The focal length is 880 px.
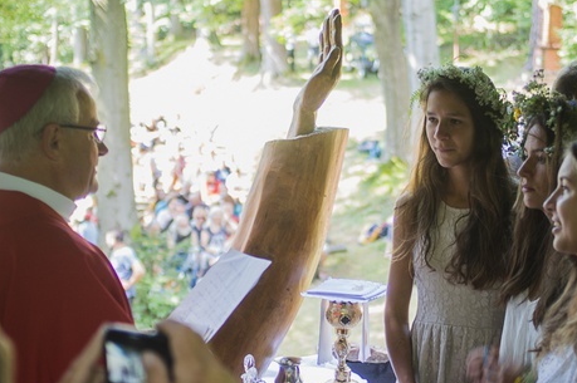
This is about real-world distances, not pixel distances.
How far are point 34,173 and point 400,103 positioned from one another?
30.5ft

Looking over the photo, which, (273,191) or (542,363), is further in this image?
(273,191)

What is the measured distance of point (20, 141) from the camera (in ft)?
6.78

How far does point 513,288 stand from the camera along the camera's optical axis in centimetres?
244

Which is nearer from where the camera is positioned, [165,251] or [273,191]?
[273,191]

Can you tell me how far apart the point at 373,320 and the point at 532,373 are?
7.69 metres

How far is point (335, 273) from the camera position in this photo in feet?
36.0

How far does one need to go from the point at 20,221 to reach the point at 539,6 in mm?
10350

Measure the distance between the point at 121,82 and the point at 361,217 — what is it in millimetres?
4548

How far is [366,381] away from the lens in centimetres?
308

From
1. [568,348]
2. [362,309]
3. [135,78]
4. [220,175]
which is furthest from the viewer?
[135,78]

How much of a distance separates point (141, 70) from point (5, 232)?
19421 mm

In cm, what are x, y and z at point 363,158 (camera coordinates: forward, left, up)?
(1413, -121, 52)

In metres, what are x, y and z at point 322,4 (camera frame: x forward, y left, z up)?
(11.43, -0.44, 2.41)

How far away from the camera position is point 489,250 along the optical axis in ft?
8.51

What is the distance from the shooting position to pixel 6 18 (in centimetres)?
804

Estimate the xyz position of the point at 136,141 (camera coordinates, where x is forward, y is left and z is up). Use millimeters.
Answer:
(13769, 2332, 770)

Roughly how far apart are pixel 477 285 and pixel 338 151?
623mm

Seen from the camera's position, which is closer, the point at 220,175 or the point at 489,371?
the point at 489,371

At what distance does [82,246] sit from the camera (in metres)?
2.03

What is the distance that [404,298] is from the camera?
274 cm

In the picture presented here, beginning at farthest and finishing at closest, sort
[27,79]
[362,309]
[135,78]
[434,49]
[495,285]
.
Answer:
[135,78] > [434,49] > [362,309] > [495,285] > [27,79]

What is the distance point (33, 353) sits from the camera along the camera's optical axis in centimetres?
189
